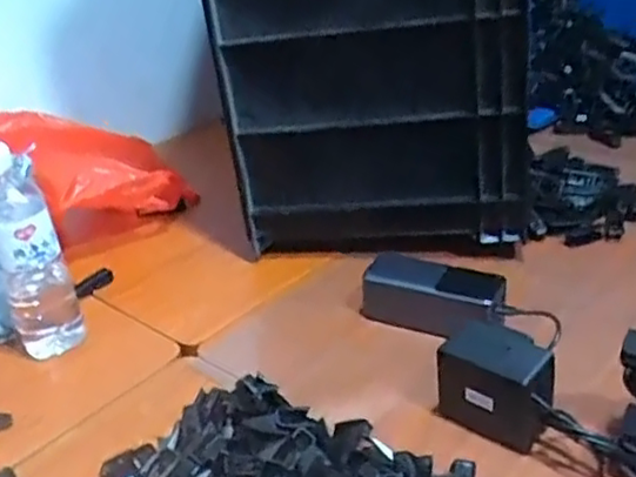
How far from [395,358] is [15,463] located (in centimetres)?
33.6

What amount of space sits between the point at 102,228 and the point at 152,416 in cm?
44.1

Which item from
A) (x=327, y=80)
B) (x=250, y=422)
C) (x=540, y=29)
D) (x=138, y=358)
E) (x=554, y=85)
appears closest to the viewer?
(x=250, y=422)

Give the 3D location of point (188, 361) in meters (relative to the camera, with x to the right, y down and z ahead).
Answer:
(-0.122, 0.116, 0.684)

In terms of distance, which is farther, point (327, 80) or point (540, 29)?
point (540, 29)

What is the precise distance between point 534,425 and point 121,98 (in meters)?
1.079

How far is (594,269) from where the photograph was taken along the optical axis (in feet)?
2.714

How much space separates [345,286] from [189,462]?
28.0 centimetres

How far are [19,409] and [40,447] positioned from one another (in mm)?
58

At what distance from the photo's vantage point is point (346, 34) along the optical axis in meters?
0.734

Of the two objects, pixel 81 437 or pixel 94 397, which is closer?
pixel 81 437

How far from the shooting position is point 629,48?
1.469 m

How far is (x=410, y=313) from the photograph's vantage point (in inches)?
27.84

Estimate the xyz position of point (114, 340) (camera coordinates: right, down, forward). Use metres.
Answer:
(-0.207, 0.104, 0.737)

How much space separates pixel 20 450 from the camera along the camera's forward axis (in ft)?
1.986

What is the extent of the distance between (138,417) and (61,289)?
0.182 m

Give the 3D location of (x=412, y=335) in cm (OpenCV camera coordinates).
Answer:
(9.1, 9.4, 71.0)

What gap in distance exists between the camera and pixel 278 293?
77.2cm

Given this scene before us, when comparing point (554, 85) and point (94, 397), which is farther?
point (554, 85)

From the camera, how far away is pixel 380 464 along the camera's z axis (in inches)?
20.86

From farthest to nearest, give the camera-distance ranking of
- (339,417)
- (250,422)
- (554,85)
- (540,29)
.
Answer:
(540,29)
(554,85)
(339,417)
(250,422)

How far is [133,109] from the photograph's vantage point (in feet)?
4.598

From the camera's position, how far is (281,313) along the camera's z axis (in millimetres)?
730
